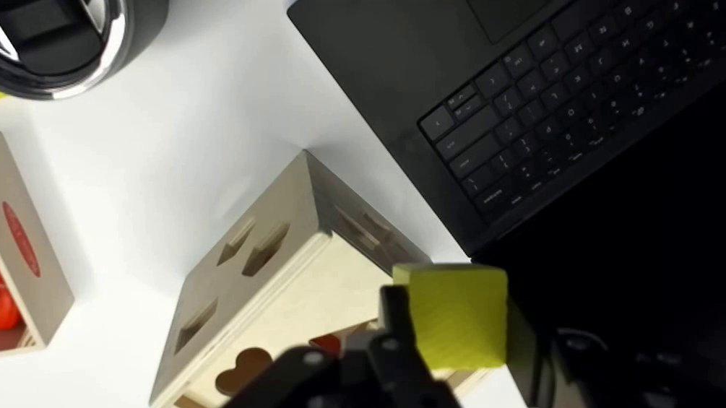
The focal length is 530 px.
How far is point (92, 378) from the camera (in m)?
0.45
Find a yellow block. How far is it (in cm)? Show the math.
Location: (457, 293)
Endpoints: (450, 264), (450, 368)
Size in pixels = 368 - 264 = 104 px
Real size ≈ 3.2 cm
Distance from the camera = focal length · real size / size in pixels = 530 · 3.2 / 104 = 16.3 cm
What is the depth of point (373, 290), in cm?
28.8
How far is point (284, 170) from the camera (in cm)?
38.2
